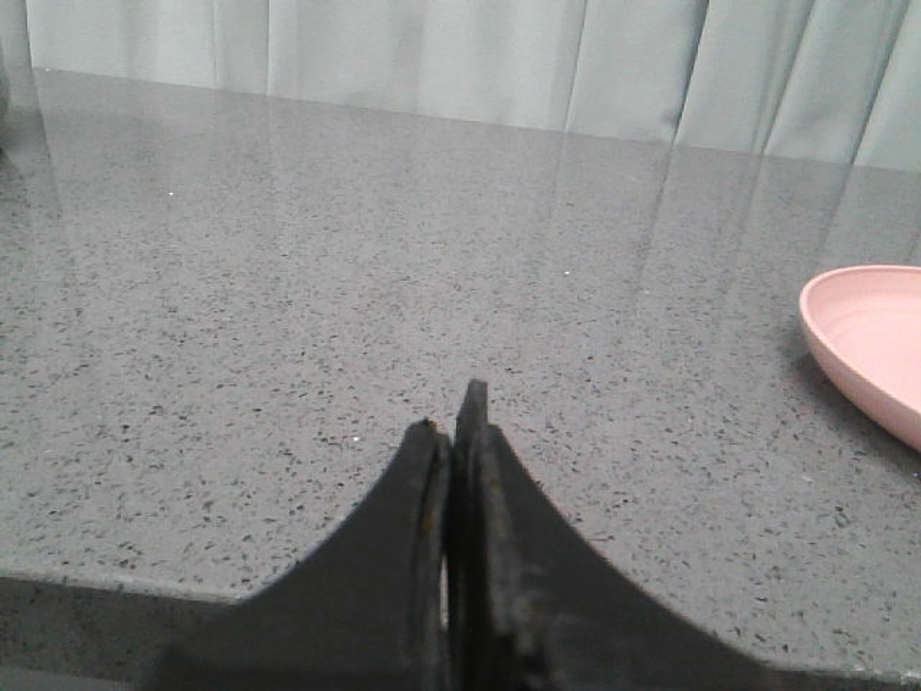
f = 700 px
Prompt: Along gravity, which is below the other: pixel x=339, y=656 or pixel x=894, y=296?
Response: Pixel x=894, y=296 is lower.

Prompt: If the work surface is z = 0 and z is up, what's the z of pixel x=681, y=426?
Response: Its height is 0.0 inches.

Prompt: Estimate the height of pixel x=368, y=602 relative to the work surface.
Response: It's 3.9 inches up.

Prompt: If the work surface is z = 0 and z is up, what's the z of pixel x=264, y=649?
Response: It's 4.0 inches up.

